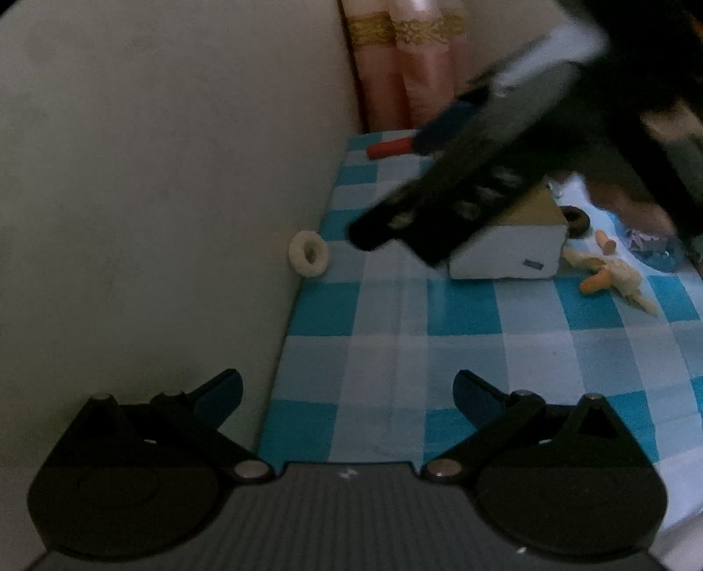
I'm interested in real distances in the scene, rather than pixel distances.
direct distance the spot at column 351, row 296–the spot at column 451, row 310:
83 mm
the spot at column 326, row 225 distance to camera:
347 mm
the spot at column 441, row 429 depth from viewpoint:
182 mm
